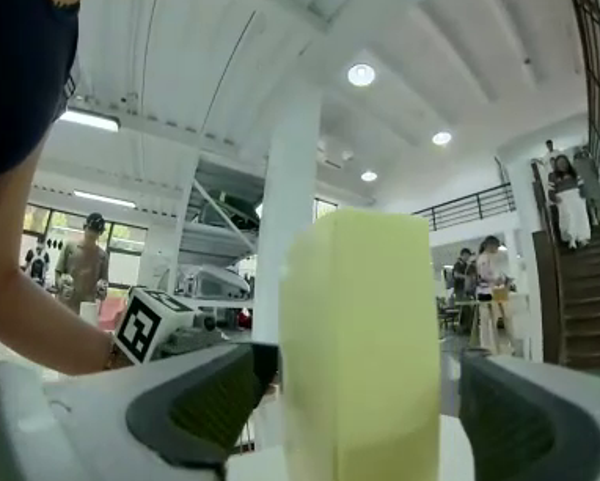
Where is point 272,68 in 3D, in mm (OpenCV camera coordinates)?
(-300, -1480, 1823)

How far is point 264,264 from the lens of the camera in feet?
4.339

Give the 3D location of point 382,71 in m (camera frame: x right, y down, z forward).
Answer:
(1.848, -4.204, 4.823)

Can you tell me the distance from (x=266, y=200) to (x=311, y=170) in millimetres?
349

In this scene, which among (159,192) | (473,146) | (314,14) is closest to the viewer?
(314,14)

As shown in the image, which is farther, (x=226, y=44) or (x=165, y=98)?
(x=165, y=98)

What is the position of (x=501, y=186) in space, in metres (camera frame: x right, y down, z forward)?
(5.420, -1.505, 4.868)

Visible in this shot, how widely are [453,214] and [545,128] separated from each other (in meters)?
3.724

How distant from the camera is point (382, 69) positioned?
187.53 inches

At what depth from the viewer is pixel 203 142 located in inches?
109.89

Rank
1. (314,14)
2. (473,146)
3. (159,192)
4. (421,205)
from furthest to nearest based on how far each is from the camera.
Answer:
(421,205), (473,146), (159,192), (314,14)

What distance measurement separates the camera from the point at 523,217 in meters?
1.573

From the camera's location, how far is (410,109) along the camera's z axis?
19.170 feet

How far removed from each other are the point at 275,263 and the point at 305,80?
139.7cm

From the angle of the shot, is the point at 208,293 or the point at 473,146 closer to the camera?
the point at 208,293

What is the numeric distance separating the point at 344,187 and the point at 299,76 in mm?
7426

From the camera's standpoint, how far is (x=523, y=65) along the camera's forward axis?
10.555 ft

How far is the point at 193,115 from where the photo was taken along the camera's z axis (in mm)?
2492

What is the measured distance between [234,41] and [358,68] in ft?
11.563

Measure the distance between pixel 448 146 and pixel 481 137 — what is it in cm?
114.1

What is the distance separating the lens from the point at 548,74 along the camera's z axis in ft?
10.641

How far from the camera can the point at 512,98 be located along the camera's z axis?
4402mm
